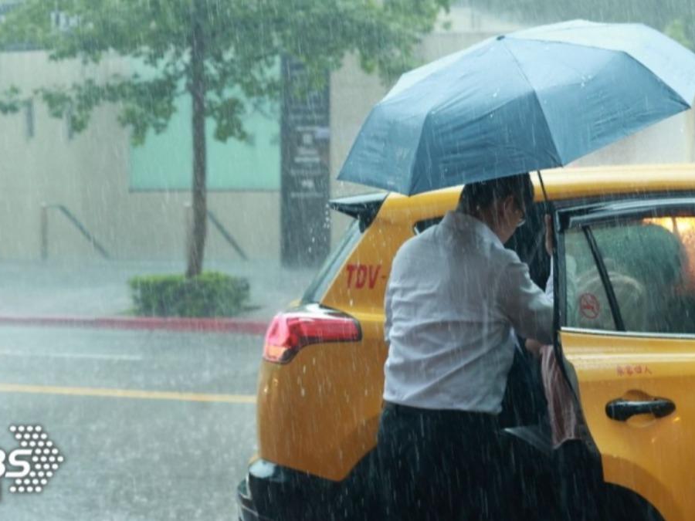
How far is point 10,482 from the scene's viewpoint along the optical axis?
12.7 m

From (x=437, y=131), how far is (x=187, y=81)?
2351 cm

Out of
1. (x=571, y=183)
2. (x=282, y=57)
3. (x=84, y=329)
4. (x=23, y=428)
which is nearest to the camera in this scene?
(x=571, y=183)

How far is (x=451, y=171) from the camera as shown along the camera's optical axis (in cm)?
575

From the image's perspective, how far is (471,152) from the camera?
5728 millimetres

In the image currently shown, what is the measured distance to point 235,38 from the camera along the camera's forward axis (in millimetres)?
28399

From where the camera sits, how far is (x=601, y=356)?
650cm

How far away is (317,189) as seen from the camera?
3881 centimetres

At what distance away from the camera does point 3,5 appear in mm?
41806

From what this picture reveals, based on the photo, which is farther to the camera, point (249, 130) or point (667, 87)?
point (249, 130)

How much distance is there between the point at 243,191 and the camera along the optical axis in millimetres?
40031

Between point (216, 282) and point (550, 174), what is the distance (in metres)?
20.8

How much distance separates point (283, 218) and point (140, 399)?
21.8 metres

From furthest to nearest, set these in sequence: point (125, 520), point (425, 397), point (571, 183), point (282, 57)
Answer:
1. point (282, 57)
2. point (125, 520)
3. point (571, 183)
4. point (425, 397)

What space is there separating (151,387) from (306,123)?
20.5 meters

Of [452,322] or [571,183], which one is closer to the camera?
[452,322]

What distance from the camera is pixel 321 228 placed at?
3903 cm

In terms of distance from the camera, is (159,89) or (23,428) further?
(159,89)

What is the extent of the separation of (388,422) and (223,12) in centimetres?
2229

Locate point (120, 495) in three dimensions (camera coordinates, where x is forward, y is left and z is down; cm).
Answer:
(1212, 123, 128)

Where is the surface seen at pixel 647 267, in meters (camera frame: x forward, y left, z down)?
(6.70, -0.90, 0.02)

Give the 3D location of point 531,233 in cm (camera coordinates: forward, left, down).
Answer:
(719, -60, -9)

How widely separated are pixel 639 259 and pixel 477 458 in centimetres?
126
